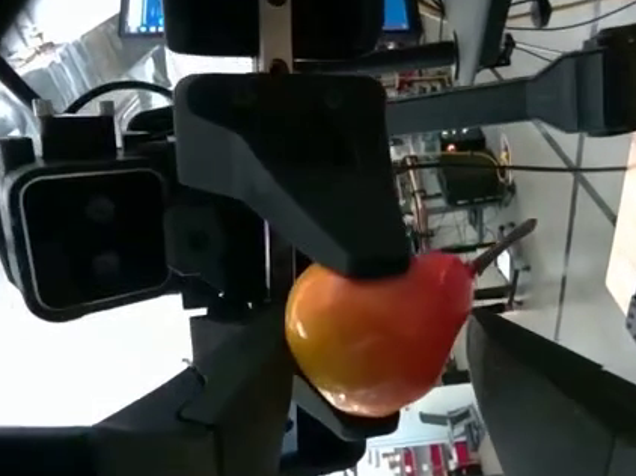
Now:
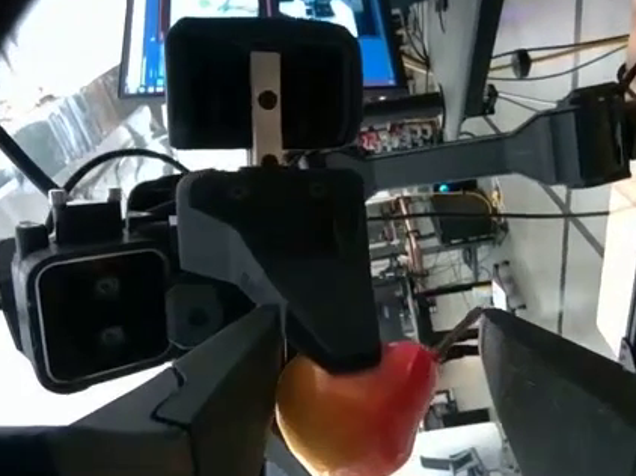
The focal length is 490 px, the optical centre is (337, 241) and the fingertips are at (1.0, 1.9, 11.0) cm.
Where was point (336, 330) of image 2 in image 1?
[356, 237]
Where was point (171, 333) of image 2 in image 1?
[170, 259]
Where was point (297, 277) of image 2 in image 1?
[311, 187]
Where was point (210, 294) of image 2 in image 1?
[211, 218]
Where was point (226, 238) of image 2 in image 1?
[230, 147]
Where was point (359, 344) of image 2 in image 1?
[382, 249]
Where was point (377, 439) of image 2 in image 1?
[400, 358]
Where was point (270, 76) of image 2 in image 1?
out of view
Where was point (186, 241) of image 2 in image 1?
[184, 153]
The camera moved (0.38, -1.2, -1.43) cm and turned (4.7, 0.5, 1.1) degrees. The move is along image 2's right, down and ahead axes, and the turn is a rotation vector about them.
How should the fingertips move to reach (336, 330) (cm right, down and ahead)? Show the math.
Match in image 1: (356, 237)
Lens distortion: small
With the camera's turn undone = (356, 237) rotated by (-4.7, -0.5, -1.1) degrees = (352, 277)
Disparity in y = 277 - 330 = -53 px
Pixels from centre = 277 - 241 = 36 px
Depth = (focal length * move down - pixels from centre * move ahead) / disparity = (490 * (-1.2) - 36 * (-1.43)) / (-53) = (-588 - (-51.48)) / (-53) = -536.52 / (-53) = 10.1 cm
Right of the camera = (x - centre x) * depth / focal length = (336 - 337) * 10.1 / 490 = 0.0 cm
Down from the camera = (y - centre y) * depth / focal length = (330 - 241) * 10.1 / 490 = 1.8 cm
Offset = (right, down, depth) - fingertips = (0.0, 1.8, 10.1) - (1.0, 1.9, 11.0) = (-1.0, -0.1, -0.9) cm
Between the fingers? yes
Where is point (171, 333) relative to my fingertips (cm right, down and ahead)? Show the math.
Match in image 1: (170, 259)
Lens distortion: small
With the camera's turn undone = (170, 259) rotated by (-4.7, -0.5, -1.1) degrees = (165, 303)
Disparity in y = 303 - 333 = -30 px
Pixels from centre = 303 - 241 = 62 px
Depth = (focal length * move down - pixels from centre * move ahead) / disparity = (490 * (-1.2) - 62 * (-1.43)) / (-30) = (-588 - (-88.66)) / (-30) = -499.34 / (-30) = 16.6 cm
Right of the camera = (x - centre x) * depth / focal length = (171 - 337) * 16.6 / 490 = -5.6 cm
Down from the camera = (y - centre y) * depth / focal length = (333 - 241) * 16.6 / 490 = 3.1 cm
Offset = (right, down, depth) - fingertips = (-5.6, 3.1, 16.6) - (1.0, 1.9, 11.0) = (-6.6, 1.2, 5.6) cm
Between the fingers? no
